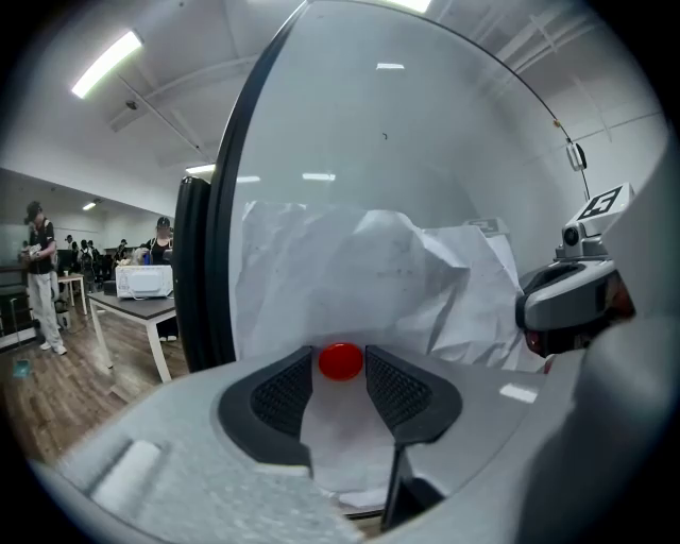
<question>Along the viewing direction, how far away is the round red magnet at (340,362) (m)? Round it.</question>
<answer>Approx. 0.11 metres.</answer>
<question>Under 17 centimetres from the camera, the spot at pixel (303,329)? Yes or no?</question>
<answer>Yes.</answer>
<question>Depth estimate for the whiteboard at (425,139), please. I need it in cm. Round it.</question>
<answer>Approx. 11 centimetres.</answer>
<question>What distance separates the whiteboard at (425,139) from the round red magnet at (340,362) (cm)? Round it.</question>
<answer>Approx. 20 centimetres.</answer>
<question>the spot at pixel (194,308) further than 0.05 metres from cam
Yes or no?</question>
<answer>Yes.</answer>
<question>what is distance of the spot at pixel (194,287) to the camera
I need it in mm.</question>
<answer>Approx. 89 millimetres.</answer>
